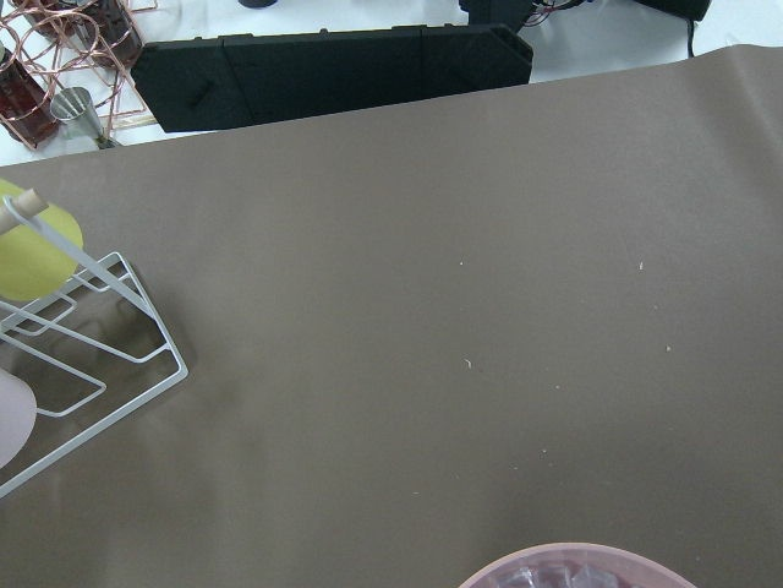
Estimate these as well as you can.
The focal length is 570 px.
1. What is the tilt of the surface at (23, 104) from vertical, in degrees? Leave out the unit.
11
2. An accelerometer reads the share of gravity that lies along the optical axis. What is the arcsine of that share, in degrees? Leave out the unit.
67
